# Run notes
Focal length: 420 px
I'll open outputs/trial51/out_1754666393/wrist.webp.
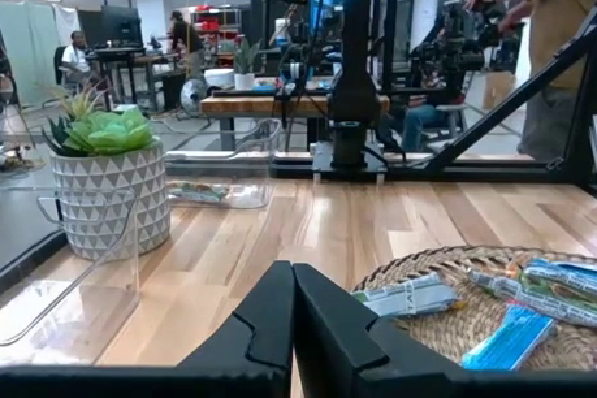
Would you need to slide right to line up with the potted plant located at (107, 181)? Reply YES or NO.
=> NO
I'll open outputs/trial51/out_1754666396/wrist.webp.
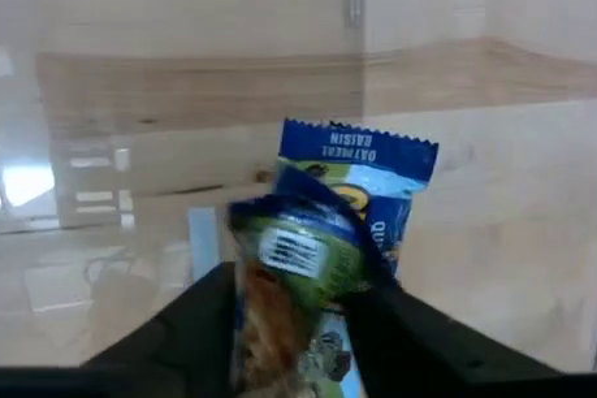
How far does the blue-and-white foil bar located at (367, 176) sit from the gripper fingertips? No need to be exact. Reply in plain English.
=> 4 cm from the fingertips.
